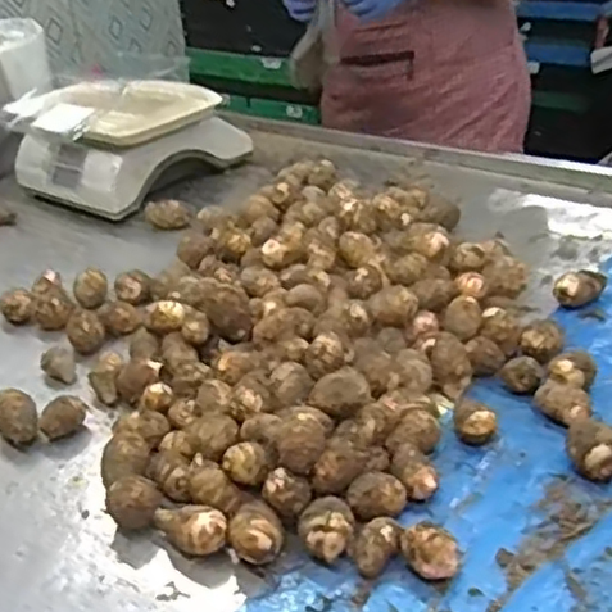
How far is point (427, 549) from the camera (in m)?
0.537
